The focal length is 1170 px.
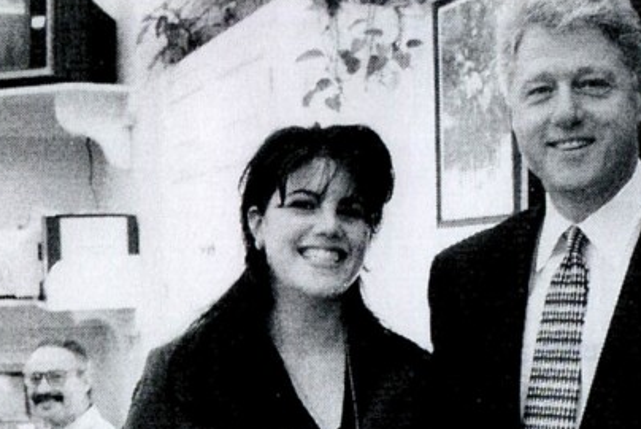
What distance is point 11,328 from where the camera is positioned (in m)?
4.31

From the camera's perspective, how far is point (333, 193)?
1.60 meters

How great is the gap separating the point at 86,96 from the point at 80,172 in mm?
521

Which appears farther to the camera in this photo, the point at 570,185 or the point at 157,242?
the point at 157,242

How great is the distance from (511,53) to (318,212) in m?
0.34

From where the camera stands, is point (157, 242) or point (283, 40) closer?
point (283, 40)

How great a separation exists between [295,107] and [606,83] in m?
1.38

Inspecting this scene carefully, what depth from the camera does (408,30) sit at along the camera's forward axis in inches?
117

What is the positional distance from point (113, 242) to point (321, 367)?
8.09ft

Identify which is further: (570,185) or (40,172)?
(40,172)

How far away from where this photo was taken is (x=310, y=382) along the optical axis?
160 cm

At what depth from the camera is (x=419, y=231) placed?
2970 mm

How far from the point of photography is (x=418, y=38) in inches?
116

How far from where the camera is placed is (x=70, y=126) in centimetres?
409

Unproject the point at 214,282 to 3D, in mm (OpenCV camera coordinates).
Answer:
(-295, 190, 3308)

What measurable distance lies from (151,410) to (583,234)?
0.62 m

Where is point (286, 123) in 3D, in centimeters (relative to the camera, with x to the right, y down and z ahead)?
(-8, -22, 285)

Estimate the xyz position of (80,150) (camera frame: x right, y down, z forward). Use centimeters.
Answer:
(-91, -24, 451)

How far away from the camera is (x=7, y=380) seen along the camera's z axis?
4234mm

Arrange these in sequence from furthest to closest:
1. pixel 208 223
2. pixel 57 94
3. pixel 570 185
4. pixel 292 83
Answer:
pixel 57 94 → pixel 208 223 → pixel 292 83 → pixel 570 185

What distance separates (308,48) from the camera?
2.85m

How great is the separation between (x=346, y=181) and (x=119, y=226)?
2.48 meters

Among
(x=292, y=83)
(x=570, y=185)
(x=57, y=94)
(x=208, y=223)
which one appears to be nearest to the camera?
(x=570, y=185)
